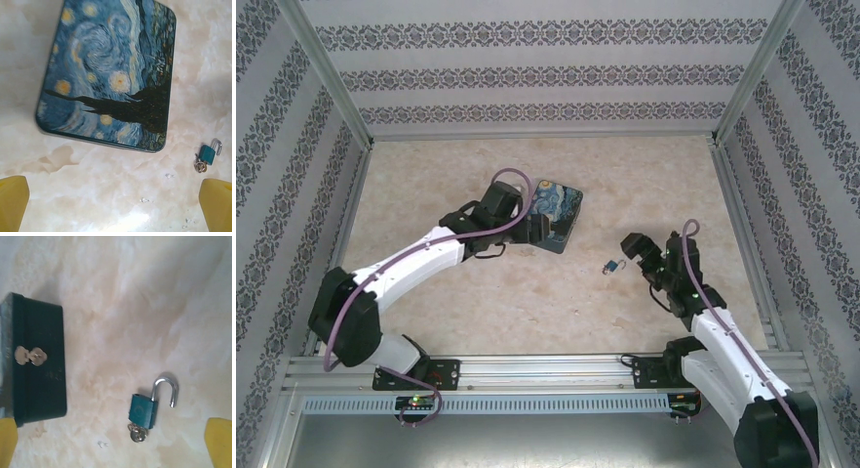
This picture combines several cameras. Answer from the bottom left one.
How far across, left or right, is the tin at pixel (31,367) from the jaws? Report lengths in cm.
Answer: 10.1 to the left
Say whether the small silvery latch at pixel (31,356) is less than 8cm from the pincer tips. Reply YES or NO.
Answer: NO
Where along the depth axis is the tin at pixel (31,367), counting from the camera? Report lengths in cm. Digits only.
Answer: 24.9
